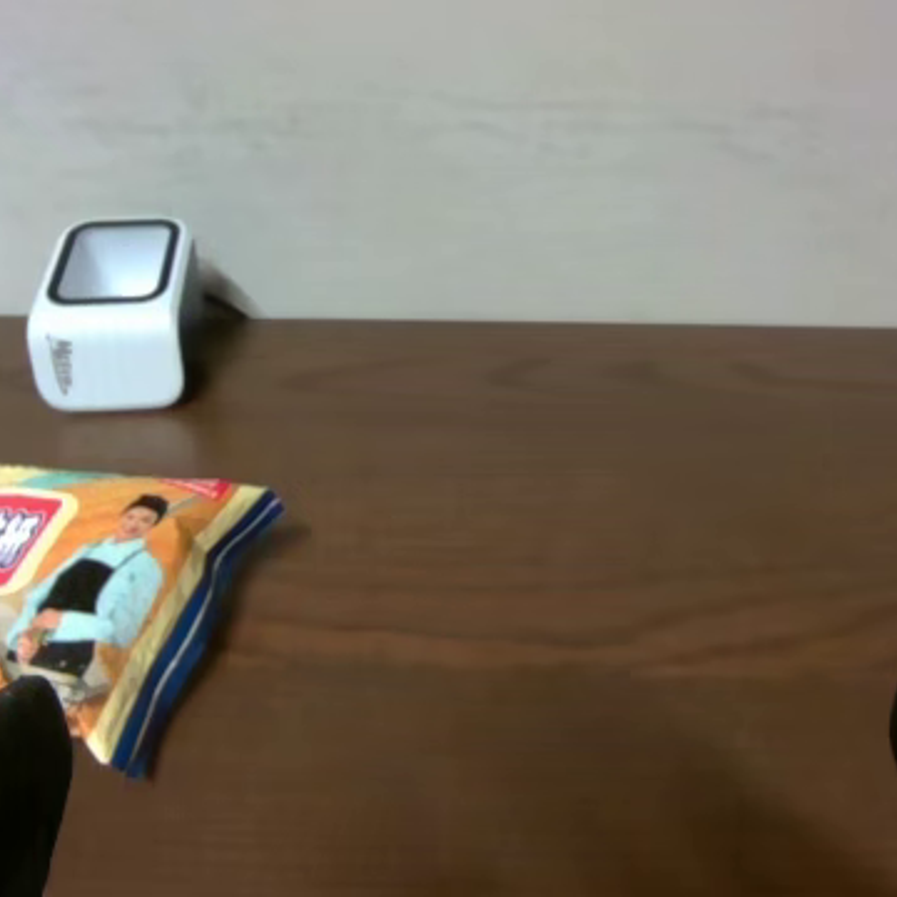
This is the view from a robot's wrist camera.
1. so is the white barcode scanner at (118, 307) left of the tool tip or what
yes
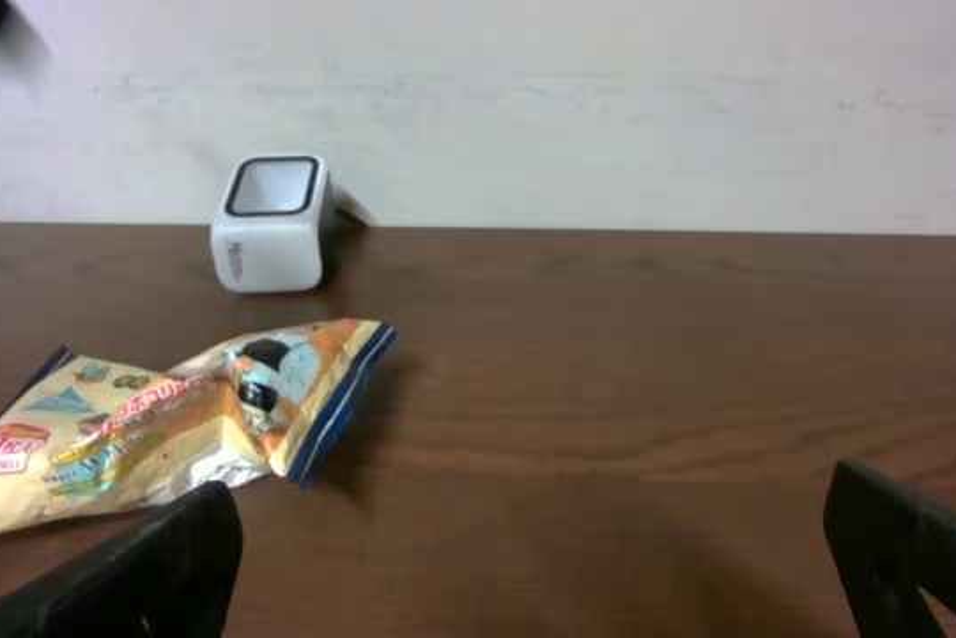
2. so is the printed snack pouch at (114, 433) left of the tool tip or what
yes
